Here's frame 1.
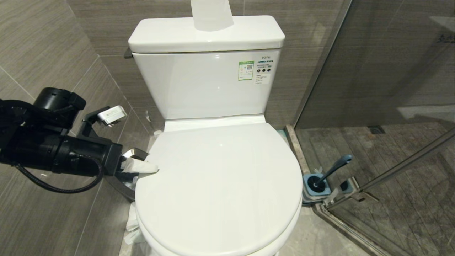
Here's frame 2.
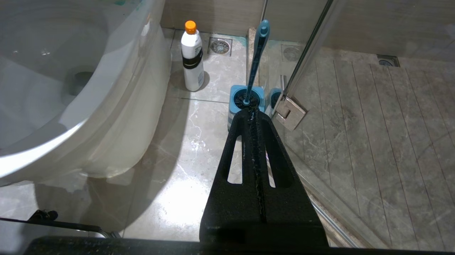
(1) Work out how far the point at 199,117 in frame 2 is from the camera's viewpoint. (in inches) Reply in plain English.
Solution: Approximately 33.1 in.
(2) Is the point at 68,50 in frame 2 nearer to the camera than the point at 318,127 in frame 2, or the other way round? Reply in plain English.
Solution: the point at 318,127 in frame 2
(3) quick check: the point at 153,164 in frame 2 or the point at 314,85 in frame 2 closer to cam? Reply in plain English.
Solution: The point at 314,85 in frame 2 is in front.
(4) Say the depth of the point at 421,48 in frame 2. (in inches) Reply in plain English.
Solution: Somewhere near 11.0 in.
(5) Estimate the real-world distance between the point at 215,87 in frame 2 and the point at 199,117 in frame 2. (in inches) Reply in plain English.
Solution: About 5.8 in apart.
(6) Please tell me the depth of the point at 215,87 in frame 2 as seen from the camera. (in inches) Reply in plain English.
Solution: Roughly 35.6 in from the viewpoint.
